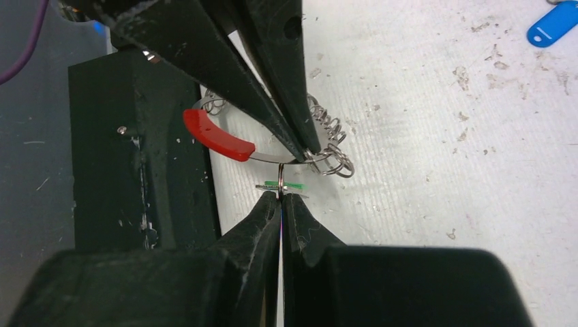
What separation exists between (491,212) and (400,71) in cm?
13.4

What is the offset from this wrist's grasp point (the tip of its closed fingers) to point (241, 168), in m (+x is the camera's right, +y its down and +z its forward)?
(-0.036, -0.013, 0.109)

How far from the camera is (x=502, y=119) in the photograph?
234 millimetres

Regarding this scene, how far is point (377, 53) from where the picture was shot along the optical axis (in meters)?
0.26

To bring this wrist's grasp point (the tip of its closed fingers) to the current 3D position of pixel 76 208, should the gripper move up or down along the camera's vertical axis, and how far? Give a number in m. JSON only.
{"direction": "down", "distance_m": 0.024}

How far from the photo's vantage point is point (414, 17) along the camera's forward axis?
263mm

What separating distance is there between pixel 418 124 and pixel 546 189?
104 millimetres

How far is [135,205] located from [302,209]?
0.21m

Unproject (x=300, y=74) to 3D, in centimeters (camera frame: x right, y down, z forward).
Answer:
(0.6, -3.6, 12.2)

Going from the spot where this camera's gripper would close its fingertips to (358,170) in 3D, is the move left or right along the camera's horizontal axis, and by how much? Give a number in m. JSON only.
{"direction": "right", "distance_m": 0.061}

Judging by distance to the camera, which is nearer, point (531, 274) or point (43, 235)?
point (531, 274)

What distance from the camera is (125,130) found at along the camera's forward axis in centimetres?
28.0

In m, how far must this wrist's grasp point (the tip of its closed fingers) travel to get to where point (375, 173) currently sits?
0.12

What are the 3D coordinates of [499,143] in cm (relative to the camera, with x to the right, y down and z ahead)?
(16.8, -1.5, 23.1)

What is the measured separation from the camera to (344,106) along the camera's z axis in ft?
0.84

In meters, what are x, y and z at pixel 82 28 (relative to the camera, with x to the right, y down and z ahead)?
(-0.221, -0.146, 0.316)

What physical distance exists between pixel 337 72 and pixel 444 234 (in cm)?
15.9

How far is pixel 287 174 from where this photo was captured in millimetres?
251

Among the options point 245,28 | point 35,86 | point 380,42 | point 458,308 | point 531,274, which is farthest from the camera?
point 35,86

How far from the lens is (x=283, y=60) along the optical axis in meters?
0.11

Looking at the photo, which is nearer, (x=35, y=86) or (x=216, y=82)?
(x=216, y=82)

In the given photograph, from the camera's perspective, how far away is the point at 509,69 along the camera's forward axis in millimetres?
241

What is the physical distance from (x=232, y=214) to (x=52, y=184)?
0.18 metres

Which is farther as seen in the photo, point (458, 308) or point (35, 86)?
point (35, 86)

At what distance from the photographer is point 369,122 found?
0.25 meters

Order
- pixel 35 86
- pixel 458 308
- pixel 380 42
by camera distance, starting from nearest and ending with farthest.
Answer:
1. pixel 458 308
2. pixel 380 42
3. pixel 35 86
